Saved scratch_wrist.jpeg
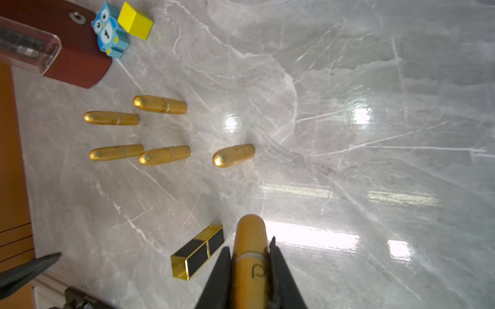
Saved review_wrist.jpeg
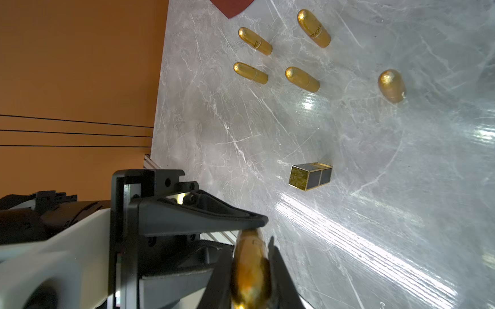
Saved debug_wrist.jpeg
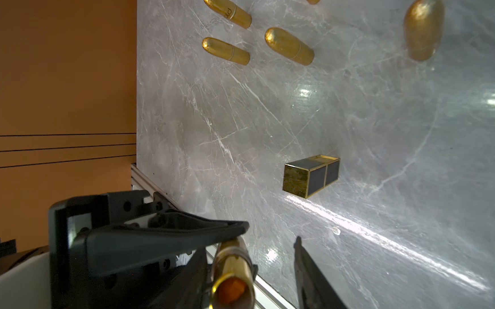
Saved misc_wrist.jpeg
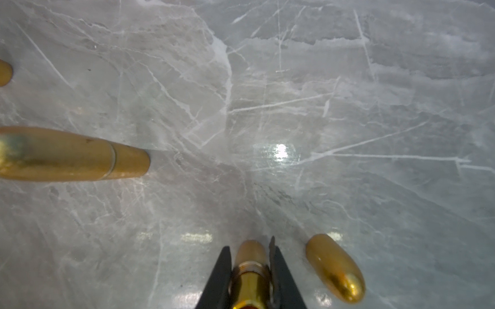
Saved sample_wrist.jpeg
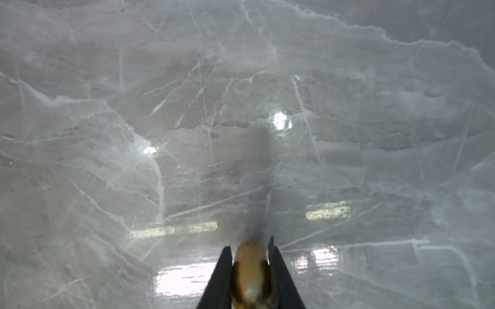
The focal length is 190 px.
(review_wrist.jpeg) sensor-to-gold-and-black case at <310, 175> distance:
21.8cm
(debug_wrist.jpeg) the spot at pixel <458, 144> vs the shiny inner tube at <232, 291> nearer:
The shiny inner tube at <232, 291>
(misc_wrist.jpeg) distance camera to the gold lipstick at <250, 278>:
7.7cm
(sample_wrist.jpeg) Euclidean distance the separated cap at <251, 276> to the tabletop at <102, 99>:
12.9cm
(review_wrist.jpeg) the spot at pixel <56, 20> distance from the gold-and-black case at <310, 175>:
72.0cm
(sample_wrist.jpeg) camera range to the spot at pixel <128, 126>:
12.1cm
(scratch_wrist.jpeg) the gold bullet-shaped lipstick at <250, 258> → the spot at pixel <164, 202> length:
27.5cm
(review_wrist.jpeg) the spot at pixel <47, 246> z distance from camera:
8.6cm
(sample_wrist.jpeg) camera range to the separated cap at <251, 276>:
7.8cm
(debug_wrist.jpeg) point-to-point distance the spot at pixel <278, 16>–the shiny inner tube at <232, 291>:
27.0cm
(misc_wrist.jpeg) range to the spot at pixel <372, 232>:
11.8cm
